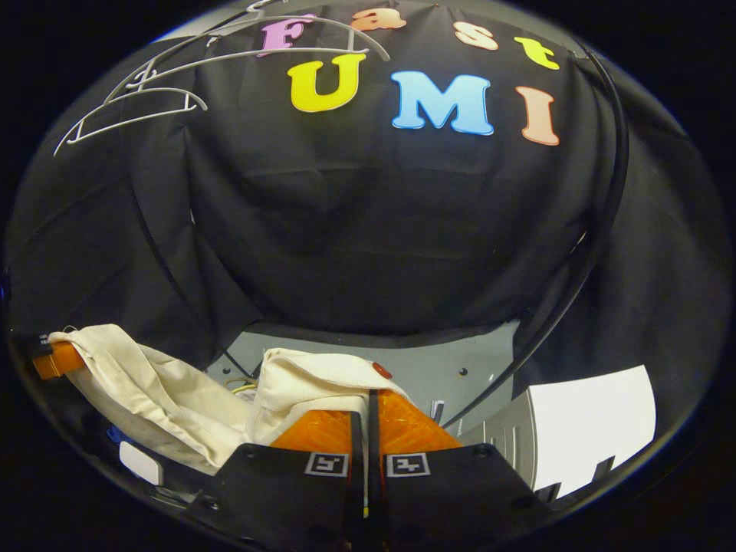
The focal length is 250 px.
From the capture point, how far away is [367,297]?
1057 millimetres

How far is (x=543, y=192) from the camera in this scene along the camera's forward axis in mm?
704

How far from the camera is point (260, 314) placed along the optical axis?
1.188 meters

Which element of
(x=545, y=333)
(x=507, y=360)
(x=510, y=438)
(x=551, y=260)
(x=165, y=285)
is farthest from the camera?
(x=507, y=360)

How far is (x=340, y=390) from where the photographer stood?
119mm

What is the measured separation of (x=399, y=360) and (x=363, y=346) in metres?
0.191

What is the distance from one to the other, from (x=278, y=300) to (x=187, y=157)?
85.9 cm

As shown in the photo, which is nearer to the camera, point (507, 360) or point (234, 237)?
point (234, 237)

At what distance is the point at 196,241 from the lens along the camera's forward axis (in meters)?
0.843

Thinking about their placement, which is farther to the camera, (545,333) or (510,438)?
(510,438)

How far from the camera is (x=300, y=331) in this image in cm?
120.8

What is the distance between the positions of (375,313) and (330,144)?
2.701 ft

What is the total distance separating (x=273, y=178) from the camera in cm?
75.9

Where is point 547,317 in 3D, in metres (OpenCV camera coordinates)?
(0.871, 0.219, 0.944)

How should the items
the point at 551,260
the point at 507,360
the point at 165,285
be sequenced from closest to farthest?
the point at 165,285 < the point at 551,260 < the point at 507,360

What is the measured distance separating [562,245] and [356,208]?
889 mm

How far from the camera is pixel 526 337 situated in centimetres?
103.8

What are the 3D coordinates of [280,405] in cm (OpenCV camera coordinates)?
(-5.1, 8.6, 11.8)

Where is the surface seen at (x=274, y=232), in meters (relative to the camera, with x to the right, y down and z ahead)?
(-0.361, -0.191, 0.882)

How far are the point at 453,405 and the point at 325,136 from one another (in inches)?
49.77

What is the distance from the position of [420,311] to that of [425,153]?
765 millimetres

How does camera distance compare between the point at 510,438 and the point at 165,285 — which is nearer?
the point at 510,438

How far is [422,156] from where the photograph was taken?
70.7 centimetres
